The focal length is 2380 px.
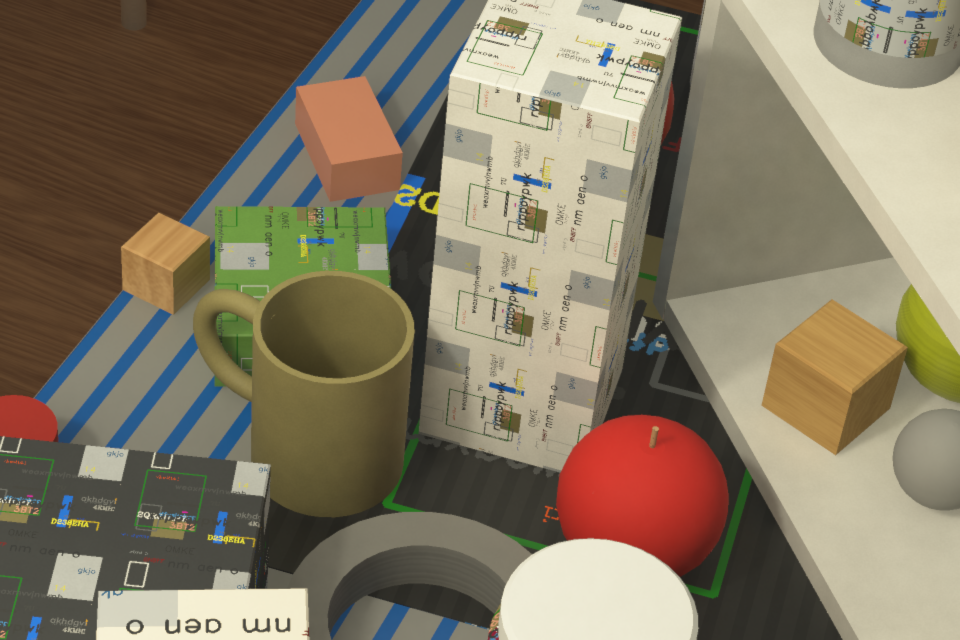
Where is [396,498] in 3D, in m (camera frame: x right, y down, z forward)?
(-0.035, 0.076, 1.009)

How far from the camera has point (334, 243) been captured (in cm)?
107.2

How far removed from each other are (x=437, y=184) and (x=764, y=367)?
0.194 metres

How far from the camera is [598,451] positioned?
95.7 cm

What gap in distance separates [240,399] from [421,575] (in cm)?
12.8

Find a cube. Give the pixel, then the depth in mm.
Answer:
[833, 376], 1007 mm

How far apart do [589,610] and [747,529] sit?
0.236 metres

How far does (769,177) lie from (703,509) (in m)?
0.180

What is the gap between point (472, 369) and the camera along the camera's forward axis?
1000 millimetres

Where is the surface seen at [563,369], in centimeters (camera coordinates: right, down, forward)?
(3.4, 2.0, 98.4)

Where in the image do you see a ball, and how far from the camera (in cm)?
(930, 459), 98.5 cm

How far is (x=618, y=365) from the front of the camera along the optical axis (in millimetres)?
1051

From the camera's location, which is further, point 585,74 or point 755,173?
point 755,173

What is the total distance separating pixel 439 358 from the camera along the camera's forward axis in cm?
100.1

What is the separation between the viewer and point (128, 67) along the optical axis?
102.18 inches

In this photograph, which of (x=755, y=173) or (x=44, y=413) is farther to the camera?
(x=755, y=173)

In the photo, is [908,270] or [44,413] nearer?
[908,270]

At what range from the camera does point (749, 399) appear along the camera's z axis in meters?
1.051

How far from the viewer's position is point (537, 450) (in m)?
1.021
